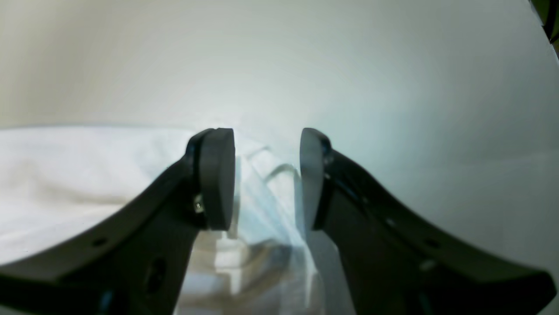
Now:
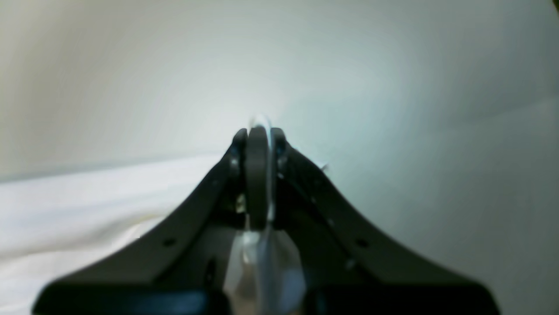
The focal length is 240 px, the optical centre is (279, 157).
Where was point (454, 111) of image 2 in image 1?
[457, 152]
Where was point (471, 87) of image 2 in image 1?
[472, 135]
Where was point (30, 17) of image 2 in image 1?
[117, 16]
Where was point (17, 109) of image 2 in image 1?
[95, 92]
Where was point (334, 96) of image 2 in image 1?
[363, 124]
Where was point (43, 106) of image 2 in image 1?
[118, 93]
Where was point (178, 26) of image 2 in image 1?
[242, 46]
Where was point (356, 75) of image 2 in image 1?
[382, 111]
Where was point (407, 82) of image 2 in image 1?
[422, 122]
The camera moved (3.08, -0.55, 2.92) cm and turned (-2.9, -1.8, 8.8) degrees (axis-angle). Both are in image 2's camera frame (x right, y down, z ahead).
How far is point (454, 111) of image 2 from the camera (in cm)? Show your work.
In image 1: (457, 152)
Lens distortion: small
With the camera's turn undone = (457, 152) rotated by (2.9, 1.8, -8.8) degrees = (466, 111)
Shift in x = 466 - 454 = 12 px
Pixels from centre = 466 - 279 = 187 px
Depth = (focal length × move right - pixels from centre × move ahead) / shift = (240 × 3.08 - 187 × 2.92) / 12 = (739.2 - 546.04) / 12 = 193.16 / 12 = 16.1 cm
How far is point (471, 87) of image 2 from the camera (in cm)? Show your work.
In image 1: (472, 135)
Lens distortion: small
With the camera's turn undone = (472, 135) rotated by (2.9, 1.8, -8.8) degrees = (480, 91)
Shift in x = 480 - 471 = 9 px, too small to triangulate
Depth ≈ 16.0 cm
